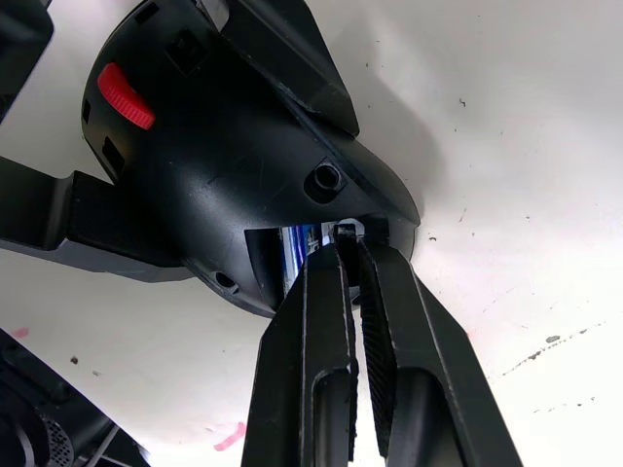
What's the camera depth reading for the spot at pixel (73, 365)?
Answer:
About 16.2 centimeters.
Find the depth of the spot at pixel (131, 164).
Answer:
About 10.1 centimeters.
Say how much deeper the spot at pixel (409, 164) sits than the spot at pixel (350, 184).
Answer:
About 2.5 centimeters.
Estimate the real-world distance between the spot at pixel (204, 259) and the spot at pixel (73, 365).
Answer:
About 10.7 centimeters.
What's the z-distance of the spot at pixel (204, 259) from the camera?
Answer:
About 10.2 centimeters.
